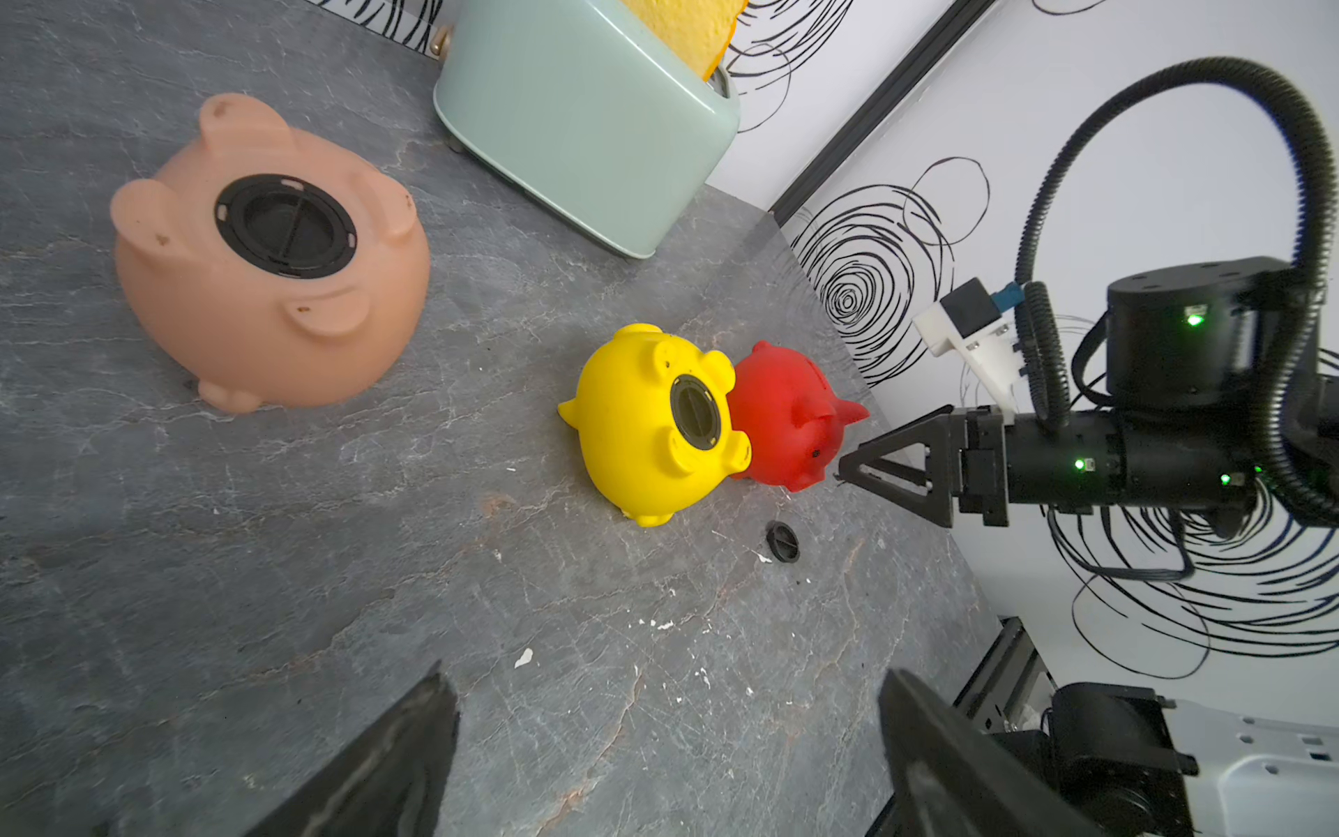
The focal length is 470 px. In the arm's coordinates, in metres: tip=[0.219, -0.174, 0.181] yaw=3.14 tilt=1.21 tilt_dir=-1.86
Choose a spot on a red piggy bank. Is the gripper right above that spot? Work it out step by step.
Red piggy bank: at (792, 416)
Spot straight below the gripper: (426, 749)
Offset right in the picture ≈ 0.200 m
Offset up in the picture ≈ 0.213 m
Picture right, in the arm's axes = (cos(yaw), sin(yaw)) = (cos(3.14), sin(3.14)) = (-1.000, 0.002)
Picture up, in the arm's axes = (-sin(yaw), cos(yaw)) = (-0.002, -1.000)
Move = offset right × picture right + offset up × picture up = 0.200 × (-1.000, 0.002) + 0.213 × (-0.002, -1.000) = (-0.200, -0.213) m
Target = tip + move = (0.219, -0.174) + (-0.200, -0.213) = (0.019, -0.387) m
Distance to move = √((-0.200)² + (-0.213)²) = 0.292 m
Lined up (within 0.02 m)? 0.292 ≥ 0.02, so no
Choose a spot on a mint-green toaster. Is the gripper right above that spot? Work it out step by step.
Mint-green toaster: at (565, 94)
Spot straight below the gripper: (426, 749)
Offset right in the picture ≈ -0.037 m (as if seen from straight overhead; perspective puts the point's pixel right of the landing spot)
Offset up in the picture ≈ 0.390 m
Picture right, in the arm's axes = (cos(yaw), sin(yaw)) = (cos(3.14), sin(3.14)) = (-1.000, 0.002)
Picture up, in the arm's axes = (-sin(yaw), cos(yaw)) = (-0.002, -1.000)
Move = offset right × picture right + offset up × picture up = -0.037 × (-1.000, 0.002) + 0.390 × (-0.002, -1.000) = (0.036, -0.390) m
Target = tip + move = (0.219, -0.174) + (0.036, -0.390) = (0.255, -0.564) m
Distance to move = √(0.036² + (-0.390)²) = 0.392 m
Lined up (within 0.02 m)? 0.392 ≥ 0.02, so no
